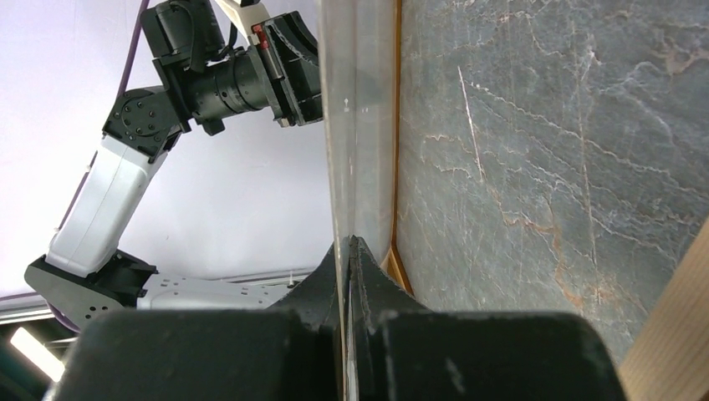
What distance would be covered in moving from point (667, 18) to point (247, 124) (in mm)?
645

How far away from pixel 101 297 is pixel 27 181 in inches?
16.18

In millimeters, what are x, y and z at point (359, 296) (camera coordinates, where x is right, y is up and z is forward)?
(2, -22, 85)

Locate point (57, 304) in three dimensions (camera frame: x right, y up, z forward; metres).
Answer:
(-0.355, -0.123, 0.430)

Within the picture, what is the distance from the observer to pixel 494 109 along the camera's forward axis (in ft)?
0.56

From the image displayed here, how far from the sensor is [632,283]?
0.342ft

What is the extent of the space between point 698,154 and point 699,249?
2.2 cm

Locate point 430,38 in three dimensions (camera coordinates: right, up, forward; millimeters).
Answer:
(54, 113, 248)

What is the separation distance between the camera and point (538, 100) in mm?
138

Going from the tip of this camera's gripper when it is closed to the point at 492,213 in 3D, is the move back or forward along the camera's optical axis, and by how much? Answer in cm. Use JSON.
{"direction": "forward", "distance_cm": 3.8}

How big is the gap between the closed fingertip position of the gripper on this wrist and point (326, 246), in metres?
0.73

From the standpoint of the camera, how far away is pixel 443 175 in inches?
10.00

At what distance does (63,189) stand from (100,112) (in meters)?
0.19

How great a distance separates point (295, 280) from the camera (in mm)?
884

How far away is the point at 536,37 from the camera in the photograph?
13.5cm

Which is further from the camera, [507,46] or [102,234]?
[102,234]

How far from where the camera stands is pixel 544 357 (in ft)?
0.10

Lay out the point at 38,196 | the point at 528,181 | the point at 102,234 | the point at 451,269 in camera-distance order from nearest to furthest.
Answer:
the point at 528,181
the point at 451,269
the point at 102,234
the point at 38,196

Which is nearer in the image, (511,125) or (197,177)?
(511,125)

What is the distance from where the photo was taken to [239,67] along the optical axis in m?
0.36

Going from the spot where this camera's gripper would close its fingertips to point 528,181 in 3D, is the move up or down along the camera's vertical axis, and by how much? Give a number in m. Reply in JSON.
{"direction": "up", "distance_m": 0.026}

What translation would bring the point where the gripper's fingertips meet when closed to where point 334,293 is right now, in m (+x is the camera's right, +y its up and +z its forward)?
(-0.003, -0.005, -0.063)

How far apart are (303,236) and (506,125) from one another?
0.71 m

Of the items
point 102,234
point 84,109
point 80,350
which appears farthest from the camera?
point 84,109

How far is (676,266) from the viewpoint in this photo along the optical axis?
0.297ft

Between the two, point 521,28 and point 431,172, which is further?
point 431,172

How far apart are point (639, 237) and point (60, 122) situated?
2.580 feet
